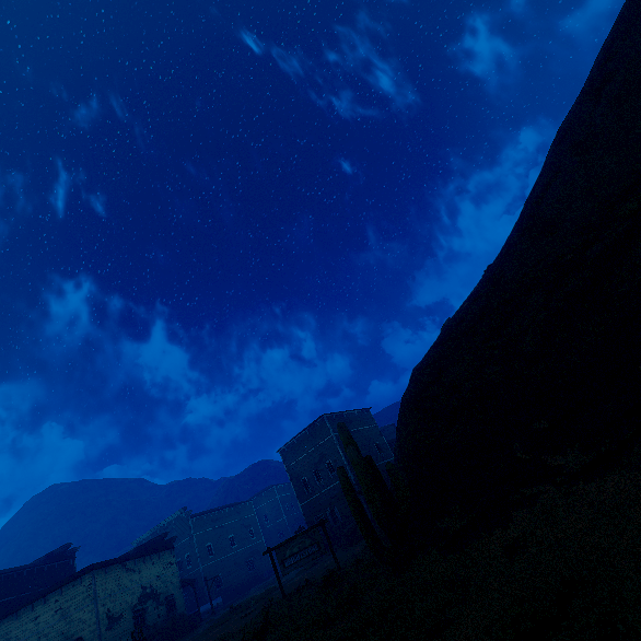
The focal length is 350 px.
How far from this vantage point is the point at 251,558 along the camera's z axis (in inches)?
2018

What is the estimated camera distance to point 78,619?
26424mm

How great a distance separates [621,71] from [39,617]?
4742 centimetres

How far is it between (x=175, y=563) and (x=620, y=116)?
153 ft

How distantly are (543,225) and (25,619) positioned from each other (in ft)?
144

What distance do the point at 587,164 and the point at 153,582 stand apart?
4333 cm

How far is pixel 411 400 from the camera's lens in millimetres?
13312

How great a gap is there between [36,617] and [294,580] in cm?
2155

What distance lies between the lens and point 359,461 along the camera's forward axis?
31.8 feet

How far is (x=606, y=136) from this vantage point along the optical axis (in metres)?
11.7

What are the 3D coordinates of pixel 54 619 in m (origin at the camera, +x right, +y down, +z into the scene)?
(-20.36, 23.01, 26.90)

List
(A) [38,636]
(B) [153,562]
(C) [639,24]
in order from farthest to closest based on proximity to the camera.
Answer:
(B) [153,562] → (A) [38,636] → (C) [639,24]

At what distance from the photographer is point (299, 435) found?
122ft

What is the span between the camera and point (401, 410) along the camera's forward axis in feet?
44.7

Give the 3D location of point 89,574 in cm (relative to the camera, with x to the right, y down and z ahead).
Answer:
(-1812, 2006, 2758)

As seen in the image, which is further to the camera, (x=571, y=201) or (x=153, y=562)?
(x=153, y=562)

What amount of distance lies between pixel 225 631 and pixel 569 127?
26.2 metres

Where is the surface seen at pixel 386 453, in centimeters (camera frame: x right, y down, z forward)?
(735, 1461, 3779)

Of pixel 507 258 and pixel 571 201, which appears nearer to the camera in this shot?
pixel 571 201

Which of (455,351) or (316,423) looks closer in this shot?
(455,351)

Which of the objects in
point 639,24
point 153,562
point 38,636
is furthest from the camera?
point 153,562

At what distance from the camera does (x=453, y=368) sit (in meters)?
12.3

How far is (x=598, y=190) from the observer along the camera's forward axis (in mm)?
11376
